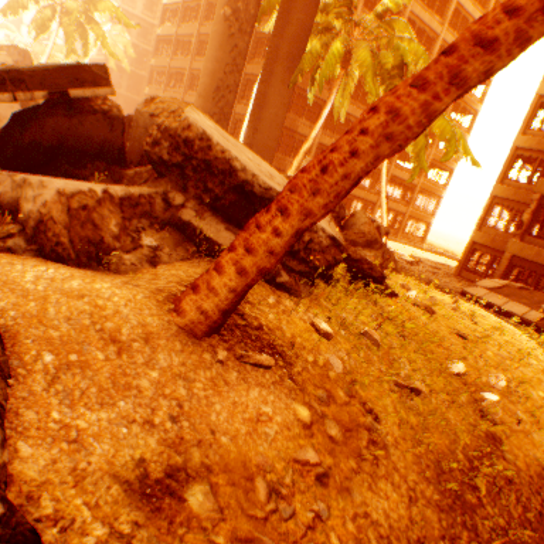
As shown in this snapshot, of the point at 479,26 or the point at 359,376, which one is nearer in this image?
the point at 479,26

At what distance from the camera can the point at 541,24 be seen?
9.49 feet

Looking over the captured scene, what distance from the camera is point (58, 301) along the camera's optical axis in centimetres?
378

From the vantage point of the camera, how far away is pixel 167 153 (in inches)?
256

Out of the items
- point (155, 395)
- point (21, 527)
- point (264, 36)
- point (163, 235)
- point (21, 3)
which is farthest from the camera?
point (264, 36)

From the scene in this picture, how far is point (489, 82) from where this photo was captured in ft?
162

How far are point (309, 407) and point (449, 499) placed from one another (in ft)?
7.30

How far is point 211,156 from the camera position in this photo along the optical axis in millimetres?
6381

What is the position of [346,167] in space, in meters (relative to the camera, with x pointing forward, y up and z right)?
(3.49, 0.74, 0.56)

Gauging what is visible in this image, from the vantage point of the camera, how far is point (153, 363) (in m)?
3.80

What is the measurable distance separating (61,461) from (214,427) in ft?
4.12

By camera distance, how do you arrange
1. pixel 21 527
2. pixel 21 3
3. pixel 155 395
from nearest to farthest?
pixel 21 527
pixel 155 395
pixel 21 3

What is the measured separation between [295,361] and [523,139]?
29.1m

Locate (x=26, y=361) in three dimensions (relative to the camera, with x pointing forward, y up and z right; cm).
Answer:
(324, -66, -176)

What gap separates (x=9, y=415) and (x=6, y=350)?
0.58m

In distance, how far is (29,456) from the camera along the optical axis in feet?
8.73

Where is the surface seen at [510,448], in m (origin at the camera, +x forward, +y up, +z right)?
(6.76, -2.81, 3.79)

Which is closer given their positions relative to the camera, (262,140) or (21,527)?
(21,527)

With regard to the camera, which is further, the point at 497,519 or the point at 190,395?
the point at 497,519

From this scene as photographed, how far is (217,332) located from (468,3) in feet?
162

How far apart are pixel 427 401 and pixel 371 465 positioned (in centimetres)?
190

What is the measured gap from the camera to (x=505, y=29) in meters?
2.96

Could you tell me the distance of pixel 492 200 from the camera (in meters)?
29.3
